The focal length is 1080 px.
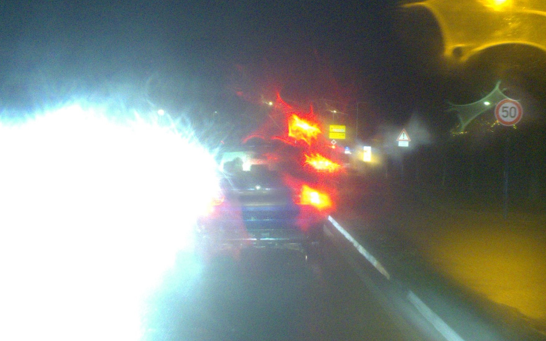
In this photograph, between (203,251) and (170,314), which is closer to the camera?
(170,314)

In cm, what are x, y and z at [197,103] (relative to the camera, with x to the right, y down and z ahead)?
(-97, -84, 1372)

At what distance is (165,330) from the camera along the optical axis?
960 centimetres

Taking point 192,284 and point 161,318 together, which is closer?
point 161,318

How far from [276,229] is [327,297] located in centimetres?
226

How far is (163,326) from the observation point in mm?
9664

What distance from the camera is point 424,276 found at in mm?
12358

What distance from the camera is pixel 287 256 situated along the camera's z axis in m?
13.7

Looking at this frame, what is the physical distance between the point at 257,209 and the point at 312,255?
930 mm

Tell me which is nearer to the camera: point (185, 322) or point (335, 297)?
point (185, 322)

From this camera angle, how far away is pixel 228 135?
1381cm

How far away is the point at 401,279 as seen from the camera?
39.9 ft

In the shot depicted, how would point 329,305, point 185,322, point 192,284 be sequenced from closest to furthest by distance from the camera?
1. point 185,322
2. point 329,305
3. point 192,284

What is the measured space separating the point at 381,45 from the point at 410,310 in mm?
53865

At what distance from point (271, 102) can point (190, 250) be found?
7.08 ft

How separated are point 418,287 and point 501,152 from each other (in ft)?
41.8

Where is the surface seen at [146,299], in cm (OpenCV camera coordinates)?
(-133, 135, 1137)

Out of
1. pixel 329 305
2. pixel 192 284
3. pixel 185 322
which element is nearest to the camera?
pixel 185 322

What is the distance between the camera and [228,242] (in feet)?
45.1

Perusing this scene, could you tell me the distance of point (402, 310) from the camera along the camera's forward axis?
10674mm

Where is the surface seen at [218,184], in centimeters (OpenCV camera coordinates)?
(-71, 19, 1380)

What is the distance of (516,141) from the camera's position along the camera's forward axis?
23664mm

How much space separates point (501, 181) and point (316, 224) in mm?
10955
